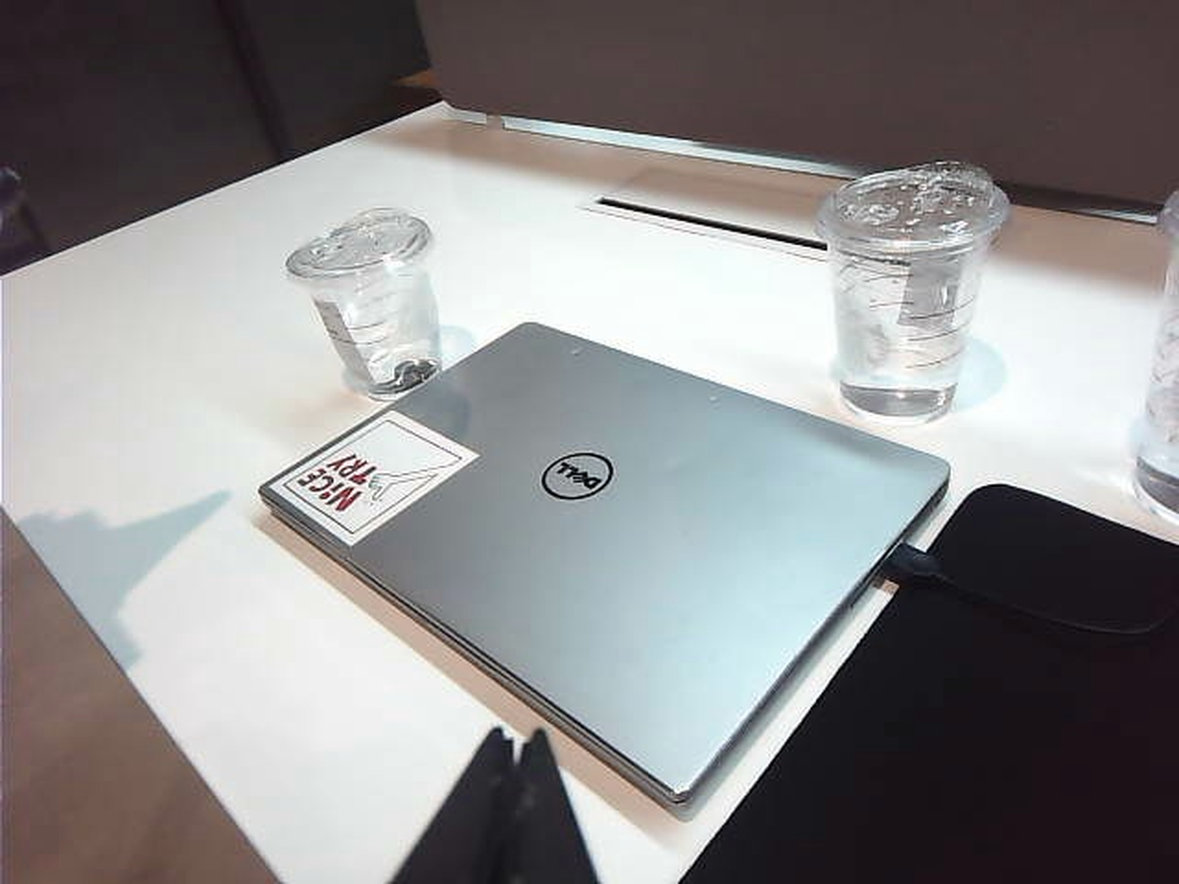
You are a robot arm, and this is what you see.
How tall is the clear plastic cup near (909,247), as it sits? 12.7 centimeters
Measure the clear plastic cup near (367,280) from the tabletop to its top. 11.1 centimeters
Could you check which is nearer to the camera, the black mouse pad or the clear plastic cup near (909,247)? the black mouse pad
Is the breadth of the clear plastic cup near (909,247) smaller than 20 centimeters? yes
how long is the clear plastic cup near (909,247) 14.1 centimeters
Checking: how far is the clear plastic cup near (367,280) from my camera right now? 53.2 centimeters
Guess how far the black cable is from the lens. 38.8 centimeters
